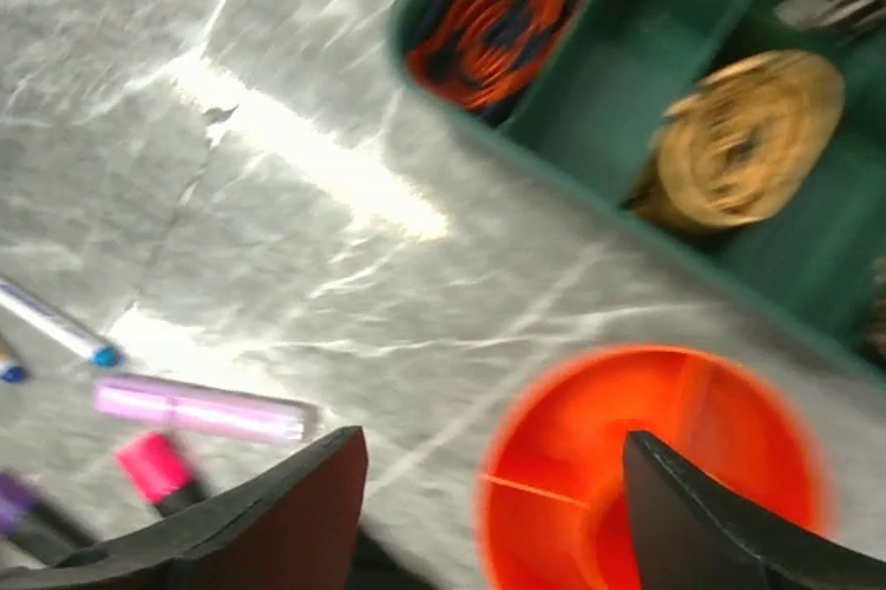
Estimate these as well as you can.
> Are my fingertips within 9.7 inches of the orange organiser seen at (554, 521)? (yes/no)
Yes
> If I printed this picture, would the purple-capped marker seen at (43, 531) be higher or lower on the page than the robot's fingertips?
Lower
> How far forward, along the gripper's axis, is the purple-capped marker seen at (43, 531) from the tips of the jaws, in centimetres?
7.5 centimetres
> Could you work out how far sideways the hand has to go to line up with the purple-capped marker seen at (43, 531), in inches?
Left 10.3 inches
